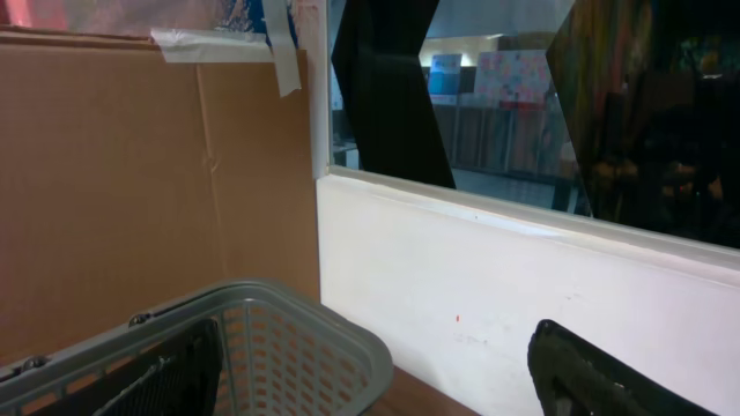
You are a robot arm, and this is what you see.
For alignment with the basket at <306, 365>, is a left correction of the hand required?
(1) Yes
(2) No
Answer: (1) Yes
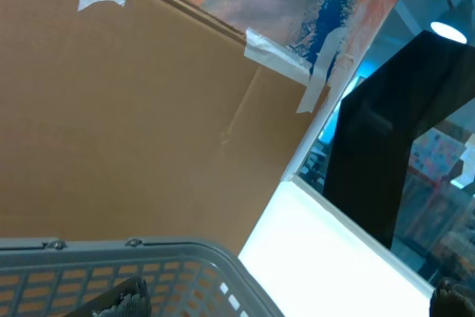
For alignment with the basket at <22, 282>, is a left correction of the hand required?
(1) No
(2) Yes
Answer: (2) Yes
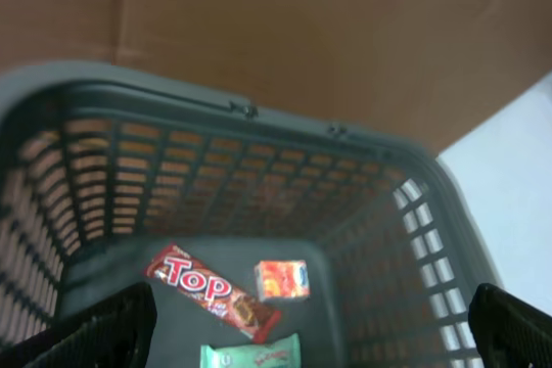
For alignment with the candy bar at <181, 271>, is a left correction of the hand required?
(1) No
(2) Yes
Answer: (2) Yes
